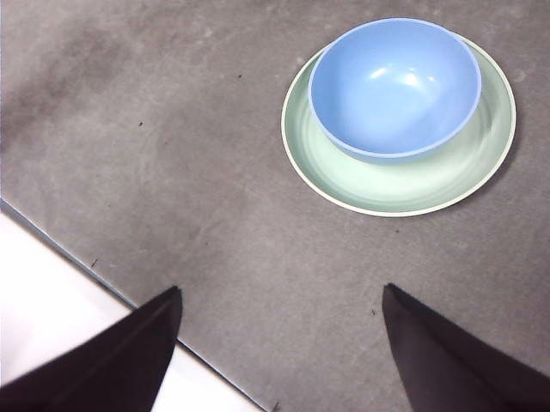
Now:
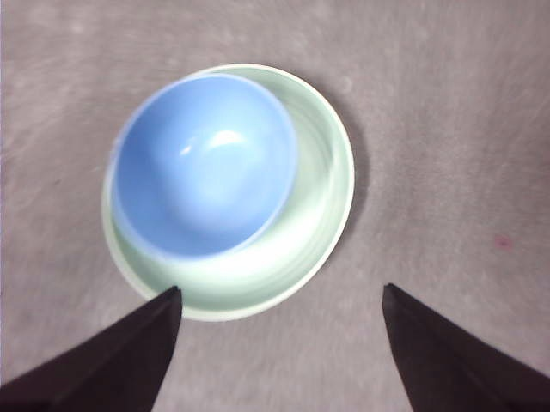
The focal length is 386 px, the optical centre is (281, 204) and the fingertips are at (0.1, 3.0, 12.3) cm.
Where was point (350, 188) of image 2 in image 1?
[503, 155]
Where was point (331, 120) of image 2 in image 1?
[503, 96]
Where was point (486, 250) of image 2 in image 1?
out of view
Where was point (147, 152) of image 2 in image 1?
[337, 69]
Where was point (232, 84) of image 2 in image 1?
[433, 32]
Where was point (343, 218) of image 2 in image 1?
[486, 176]
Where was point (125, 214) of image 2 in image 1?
[312, 105]
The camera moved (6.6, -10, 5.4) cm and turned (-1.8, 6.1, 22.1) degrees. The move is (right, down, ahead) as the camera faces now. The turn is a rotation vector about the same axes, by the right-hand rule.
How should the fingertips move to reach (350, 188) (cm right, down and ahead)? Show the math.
Same point in image 1: (503, 155)
Lens distortion: small
Without the rotation = (503, 155) rotated by (1.8, -6.1, -22.1) degrees = (419, 76)
Disparity in y = 76 − 188 = -112 px
Pixels from centre = 76 − 204 = -128 px
Depth = (focal length × move down − pixels from centre × move ahead) / disparity = (386 × (-10) − (-128) × 5.4) / (-112) = (-3860 − (-691.2)) / (-112) = -3168.8 / (-112) = 28.3 cm
Right of the camera = (x − centre x) × depth / focal length = (350 − 281) × 28.3 / 386 = 5.1 cm
Down from the camera = (y − centre y) × depth / focal length = (188 − 204) × 28.3 / 386 = -1.2 cm
Offset = (right, down, depth) − fingertips = (5.1, -1.2, 28.3) − (0.1, 3.0, 12.3) = (5.0, -4.2, 16.0) cm
Between the fingers? no
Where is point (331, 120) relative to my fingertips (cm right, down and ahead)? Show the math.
Same point in image 1: (503, 96)
Lens distortion: small
Without the rotation = (503, 96) rotated by (1.8, -6.1, -22.1) degrees = (399, 23)
Disparity in y = 23 − 120 = -97 px
Pixels from centre = 23 − 204 = -181 px
Depth = (focal length × move down − pixels from centre × move ahead) / disparity = (386 × (-10) − (-181) × 5.4) / (-97) = (-3860 − (-977.4)) / (-97) = -2882.6 / (-97) = 29.7 cm
Right of the camera = (x − centre x) × depth / focal length = (331 − 281) × 29.7 / 386 = 3.8 cm
Down from the camera = (y − centre y) × depth / focal length = (120 − 204) × 29.7 / 386 = -6.5 cm
Offset = (right, down, depth) − fingertips = (3.8, -6.5, 29.7) − (0.1, 3.0, 12.3) = (3.7, -9.5, 17.4) cm
Between the fingers? no
